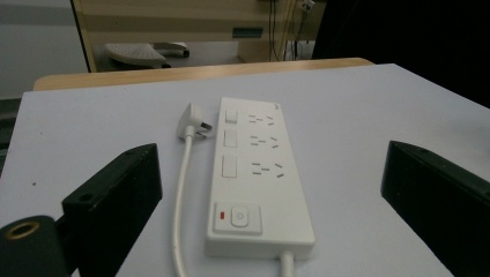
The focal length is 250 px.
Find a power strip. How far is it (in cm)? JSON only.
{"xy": [259, 222], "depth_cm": 19.9}
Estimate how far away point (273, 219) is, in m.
0.206
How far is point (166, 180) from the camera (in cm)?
25.2
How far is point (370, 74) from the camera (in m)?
0.586
